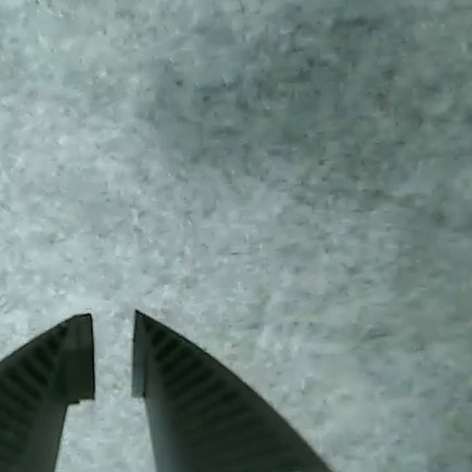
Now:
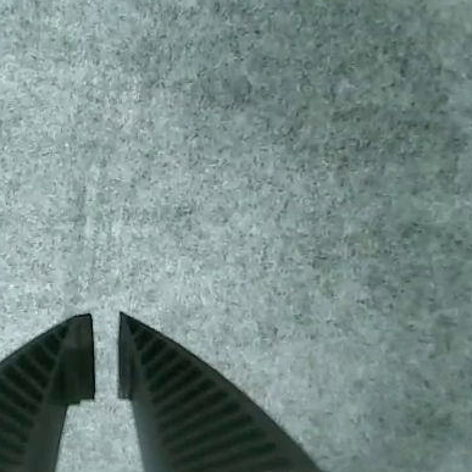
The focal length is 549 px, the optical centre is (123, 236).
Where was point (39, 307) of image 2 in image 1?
hidden
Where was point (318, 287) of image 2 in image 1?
out of view
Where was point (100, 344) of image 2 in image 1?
hidden
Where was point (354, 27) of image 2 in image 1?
out of view
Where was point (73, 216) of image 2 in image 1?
[250, 323]
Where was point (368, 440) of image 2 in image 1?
out of view
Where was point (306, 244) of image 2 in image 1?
out of view
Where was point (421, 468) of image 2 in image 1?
out of view
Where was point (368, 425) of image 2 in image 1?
out of view
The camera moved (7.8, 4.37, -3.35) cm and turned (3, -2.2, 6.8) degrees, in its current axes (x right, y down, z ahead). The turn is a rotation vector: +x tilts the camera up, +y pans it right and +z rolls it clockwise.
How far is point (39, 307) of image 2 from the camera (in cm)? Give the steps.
In image 1: hidden, so can't triangulate
Depth ≈ 23.9 cm
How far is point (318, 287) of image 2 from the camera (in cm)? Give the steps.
In image 1: out of view, so can't triangulate
Depth ≈ 23.2 cm
